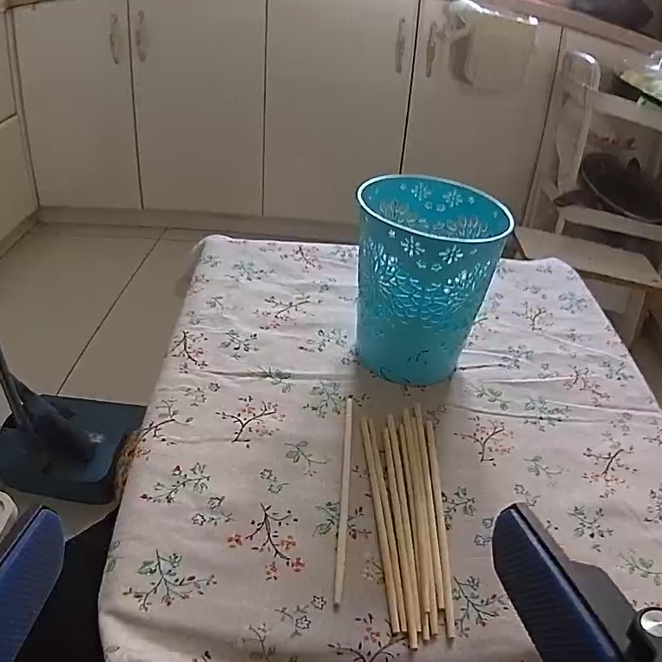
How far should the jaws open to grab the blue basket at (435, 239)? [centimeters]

approximately 11.0 cm

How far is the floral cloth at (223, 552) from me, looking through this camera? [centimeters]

approximately 34.4 cm

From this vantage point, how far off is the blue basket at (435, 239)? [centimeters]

approximately 37.4 cm

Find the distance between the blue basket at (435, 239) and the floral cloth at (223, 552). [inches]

approximately 10.6 in

